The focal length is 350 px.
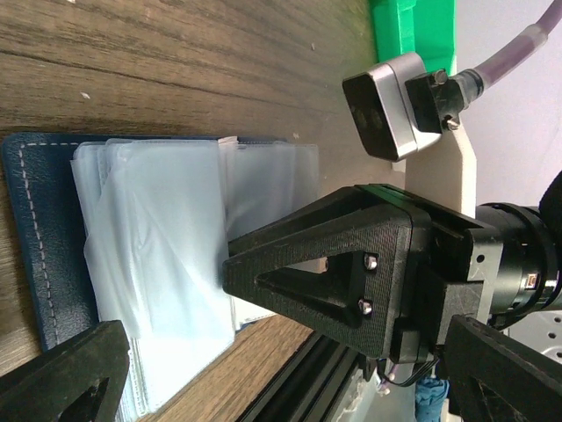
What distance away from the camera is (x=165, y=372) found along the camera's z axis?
0.414 ft

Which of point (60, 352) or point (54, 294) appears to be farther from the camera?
point (54, 294)

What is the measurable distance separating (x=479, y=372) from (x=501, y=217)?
0.360 ft

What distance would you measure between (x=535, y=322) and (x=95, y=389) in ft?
1.36

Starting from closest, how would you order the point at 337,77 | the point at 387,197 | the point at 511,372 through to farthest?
the point at 511,372, the point at 387,197, the point at 337,77

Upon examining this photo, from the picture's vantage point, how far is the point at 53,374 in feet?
0.21

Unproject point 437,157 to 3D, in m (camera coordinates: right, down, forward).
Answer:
(0.067, -0.025, 0.151)

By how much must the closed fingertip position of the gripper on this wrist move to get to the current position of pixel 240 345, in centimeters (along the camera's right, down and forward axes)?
(-2.6, 4.0, 9.9)

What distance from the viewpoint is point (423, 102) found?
135 millimetres

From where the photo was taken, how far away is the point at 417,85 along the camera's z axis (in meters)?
0.13

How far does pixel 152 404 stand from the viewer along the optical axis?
0.398 ft

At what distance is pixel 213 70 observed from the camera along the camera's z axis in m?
0.17

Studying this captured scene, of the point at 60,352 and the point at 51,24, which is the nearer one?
the point at 60,352

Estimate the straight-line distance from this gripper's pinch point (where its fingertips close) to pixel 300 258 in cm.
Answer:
5.1

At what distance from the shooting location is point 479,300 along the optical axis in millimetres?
128

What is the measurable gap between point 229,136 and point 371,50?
30.1cm

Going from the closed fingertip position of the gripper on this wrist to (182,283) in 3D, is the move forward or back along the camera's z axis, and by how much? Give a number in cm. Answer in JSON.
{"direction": "forward", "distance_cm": 3.9}

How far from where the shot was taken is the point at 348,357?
0.35 m

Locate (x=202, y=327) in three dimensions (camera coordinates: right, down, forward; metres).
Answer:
(-0.034, 0.047, 0.143)

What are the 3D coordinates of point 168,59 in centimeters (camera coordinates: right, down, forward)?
(-4.9, -6.4, 14.3)

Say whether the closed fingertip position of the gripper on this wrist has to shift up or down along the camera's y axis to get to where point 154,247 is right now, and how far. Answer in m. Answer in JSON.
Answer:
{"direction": "up", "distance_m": 0.023}

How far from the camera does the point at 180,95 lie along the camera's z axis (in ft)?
0.49

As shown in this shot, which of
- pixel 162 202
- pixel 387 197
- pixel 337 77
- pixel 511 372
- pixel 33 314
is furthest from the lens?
pixel 337 77

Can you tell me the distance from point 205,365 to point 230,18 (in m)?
0.17

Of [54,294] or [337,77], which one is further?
[337,77]

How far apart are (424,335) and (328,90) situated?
0.22m

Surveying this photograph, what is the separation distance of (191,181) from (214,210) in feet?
0.06
